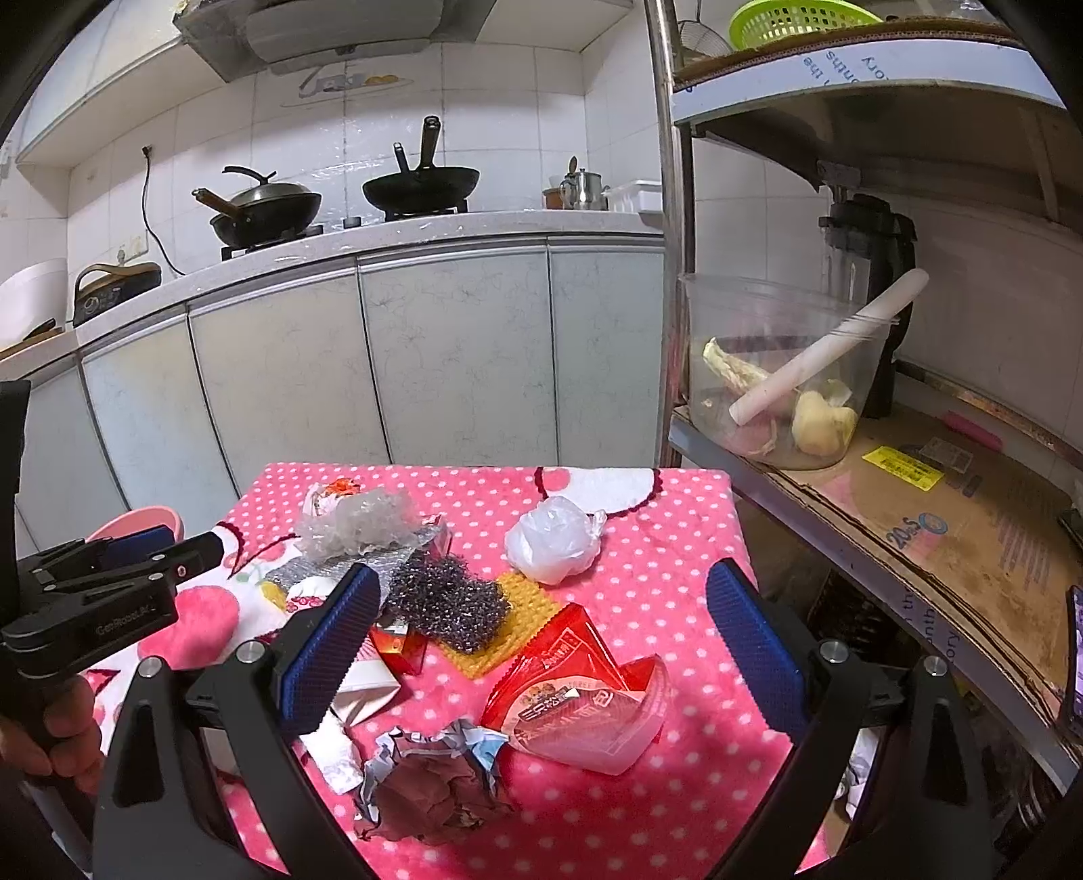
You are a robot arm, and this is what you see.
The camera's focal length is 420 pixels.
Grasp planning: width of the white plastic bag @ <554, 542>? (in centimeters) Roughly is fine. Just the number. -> 6
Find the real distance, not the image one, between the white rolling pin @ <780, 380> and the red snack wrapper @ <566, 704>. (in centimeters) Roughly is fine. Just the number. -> 36
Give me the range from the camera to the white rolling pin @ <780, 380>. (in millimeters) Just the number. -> 371
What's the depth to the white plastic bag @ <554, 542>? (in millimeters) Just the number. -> 266
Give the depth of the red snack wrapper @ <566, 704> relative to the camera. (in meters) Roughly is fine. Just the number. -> 0.18
